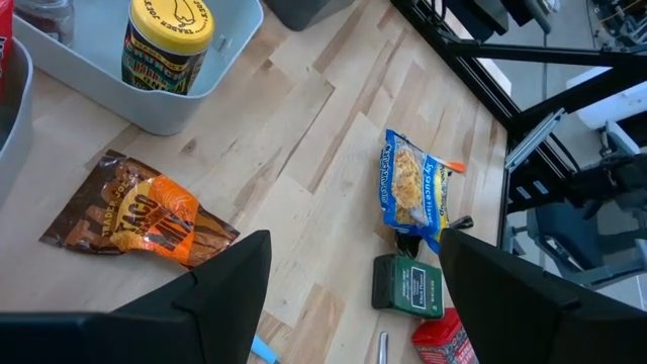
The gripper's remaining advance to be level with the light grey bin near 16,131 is 9.1 cm.
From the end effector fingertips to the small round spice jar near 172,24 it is 18.4 cm.
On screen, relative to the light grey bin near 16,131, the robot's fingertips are lower.
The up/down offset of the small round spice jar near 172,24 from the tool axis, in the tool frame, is 8.0 cm up.
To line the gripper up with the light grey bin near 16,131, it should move 19.1 cm left and 2.0 cm up.
